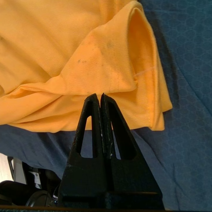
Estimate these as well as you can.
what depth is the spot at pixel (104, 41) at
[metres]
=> Close to 0.158m.
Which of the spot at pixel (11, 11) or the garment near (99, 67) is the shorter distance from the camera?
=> The garment near (99, 67) is nearer the lens.
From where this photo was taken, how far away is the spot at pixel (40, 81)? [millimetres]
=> That's 213mm.
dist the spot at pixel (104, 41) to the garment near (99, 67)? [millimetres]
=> Just about 22mm.
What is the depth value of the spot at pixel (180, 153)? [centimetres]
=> I'd say 19.5cm.
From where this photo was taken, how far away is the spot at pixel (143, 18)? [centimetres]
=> The camera is 15.0cm from the spot at pixel (143, 18).
